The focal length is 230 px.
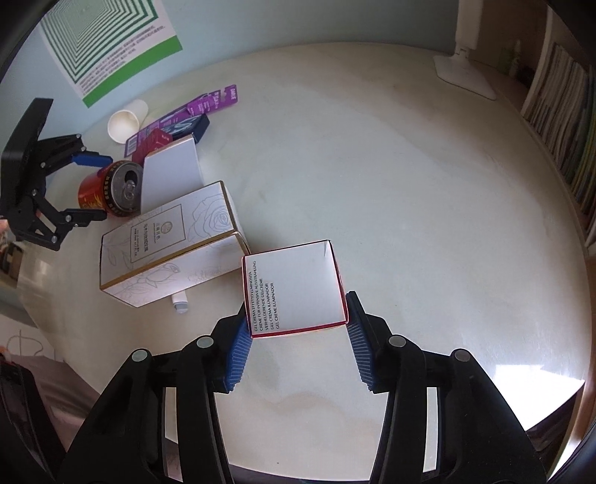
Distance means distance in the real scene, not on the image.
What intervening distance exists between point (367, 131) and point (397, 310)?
181mm

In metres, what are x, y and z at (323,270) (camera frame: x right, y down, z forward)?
(0.011, 0.013, 0.107)

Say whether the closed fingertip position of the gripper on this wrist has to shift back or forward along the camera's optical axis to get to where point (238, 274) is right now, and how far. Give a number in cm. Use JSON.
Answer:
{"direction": "forward", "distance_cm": 4.2}

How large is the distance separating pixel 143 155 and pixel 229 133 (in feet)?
0.368

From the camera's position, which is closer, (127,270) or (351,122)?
(127,270)

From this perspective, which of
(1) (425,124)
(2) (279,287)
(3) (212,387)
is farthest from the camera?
(1) (425,124)

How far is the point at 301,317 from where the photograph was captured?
0.097m

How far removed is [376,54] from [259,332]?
0.490 metres

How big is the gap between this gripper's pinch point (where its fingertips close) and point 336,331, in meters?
0.035

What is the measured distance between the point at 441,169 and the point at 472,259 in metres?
0.093

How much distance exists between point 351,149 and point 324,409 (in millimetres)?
223

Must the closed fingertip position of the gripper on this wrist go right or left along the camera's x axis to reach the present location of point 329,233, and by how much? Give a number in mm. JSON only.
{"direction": "right", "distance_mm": 21}

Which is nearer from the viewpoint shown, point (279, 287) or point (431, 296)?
point (279, 287)

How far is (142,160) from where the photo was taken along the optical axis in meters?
0.213

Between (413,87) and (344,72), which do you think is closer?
(413,87)

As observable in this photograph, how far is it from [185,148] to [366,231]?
0.192m

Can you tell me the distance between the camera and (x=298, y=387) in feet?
0.427

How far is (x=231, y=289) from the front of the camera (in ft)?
0.547

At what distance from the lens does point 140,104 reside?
289 millimetres

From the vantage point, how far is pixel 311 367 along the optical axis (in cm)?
13.5

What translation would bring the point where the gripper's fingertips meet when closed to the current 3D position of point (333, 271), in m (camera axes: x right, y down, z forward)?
(0.014, -0.023, -0.022)

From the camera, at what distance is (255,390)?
0.435 ft

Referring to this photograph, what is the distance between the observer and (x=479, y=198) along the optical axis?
0.163 m

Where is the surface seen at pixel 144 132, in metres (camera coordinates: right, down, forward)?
(-0.269, -0.189, 0.290)

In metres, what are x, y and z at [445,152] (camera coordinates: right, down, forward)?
(0.152, -0.095, 0.190)

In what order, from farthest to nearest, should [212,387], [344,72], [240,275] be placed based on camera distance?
1. [344,72]
2. [240,275]
3. [212,387]

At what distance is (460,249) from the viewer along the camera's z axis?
5.86 inches
